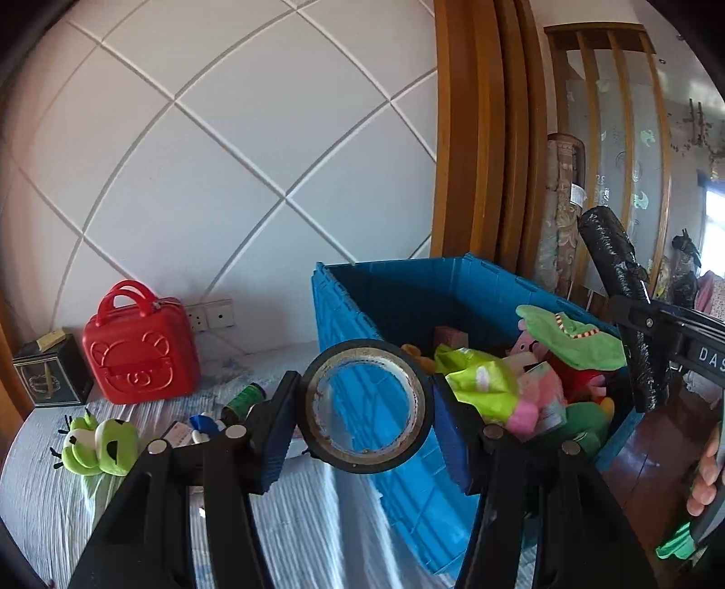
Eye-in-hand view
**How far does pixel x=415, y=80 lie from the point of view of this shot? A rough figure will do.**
Depth: 24 inches.

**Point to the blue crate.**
x=408, y=489

